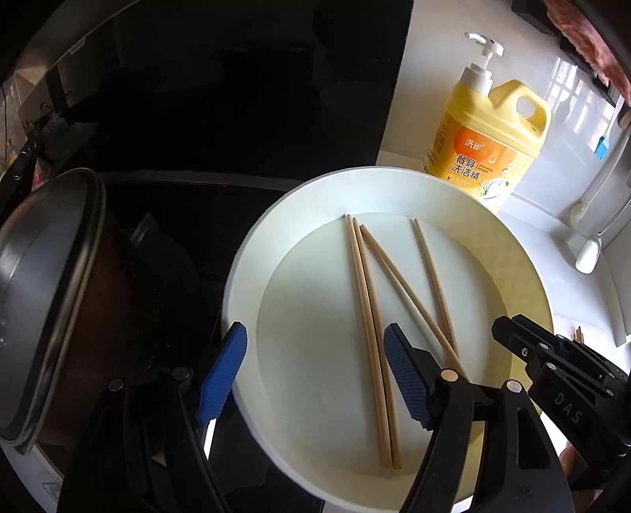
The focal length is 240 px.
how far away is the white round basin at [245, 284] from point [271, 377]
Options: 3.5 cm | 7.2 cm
7.2 cm
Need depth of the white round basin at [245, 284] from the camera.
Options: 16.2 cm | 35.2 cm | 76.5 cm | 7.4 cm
16.2 cm
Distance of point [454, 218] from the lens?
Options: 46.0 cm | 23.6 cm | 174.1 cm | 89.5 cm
23.6 cm
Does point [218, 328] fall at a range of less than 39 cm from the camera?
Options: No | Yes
Yes
